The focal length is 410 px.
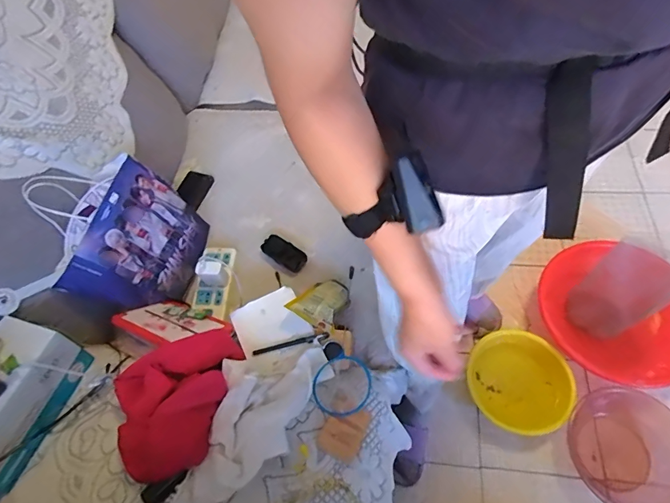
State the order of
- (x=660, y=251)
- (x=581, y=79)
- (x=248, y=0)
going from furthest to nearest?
(x=660, y=251), (x=581, y=79), (x=248, y=0)

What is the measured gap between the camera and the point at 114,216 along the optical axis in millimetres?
750

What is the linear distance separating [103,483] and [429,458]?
2.520ft

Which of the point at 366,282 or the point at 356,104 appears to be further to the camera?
the point at 366,282

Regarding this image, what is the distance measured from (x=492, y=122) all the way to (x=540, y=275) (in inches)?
37.59

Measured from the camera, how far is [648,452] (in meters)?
1.010

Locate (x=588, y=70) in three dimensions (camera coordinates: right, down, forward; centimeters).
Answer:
(20.3, -14.6, 32.6)

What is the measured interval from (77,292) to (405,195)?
0.648m

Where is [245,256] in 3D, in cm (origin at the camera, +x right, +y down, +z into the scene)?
(-20.4, 1.2, 92.6)

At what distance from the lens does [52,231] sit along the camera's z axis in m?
0.706

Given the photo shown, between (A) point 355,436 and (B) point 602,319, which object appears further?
(B) point 602,319

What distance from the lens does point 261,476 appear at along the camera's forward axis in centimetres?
60.1

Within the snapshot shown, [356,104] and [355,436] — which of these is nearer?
[356,104]

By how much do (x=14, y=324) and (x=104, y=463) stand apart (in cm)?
25.9

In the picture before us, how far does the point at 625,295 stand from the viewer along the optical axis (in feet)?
3.235

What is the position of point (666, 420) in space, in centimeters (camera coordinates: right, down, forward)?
(84.9, 43.2, 103.7)

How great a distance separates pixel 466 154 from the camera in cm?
40.7

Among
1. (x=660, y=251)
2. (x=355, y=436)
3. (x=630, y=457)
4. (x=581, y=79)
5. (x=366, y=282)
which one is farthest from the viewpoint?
(x=660, y=251)

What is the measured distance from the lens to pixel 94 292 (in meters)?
0.744

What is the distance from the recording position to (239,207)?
101.5 centimetres

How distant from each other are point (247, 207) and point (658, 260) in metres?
0.963

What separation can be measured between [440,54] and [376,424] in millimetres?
544

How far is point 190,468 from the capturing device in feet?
1.952
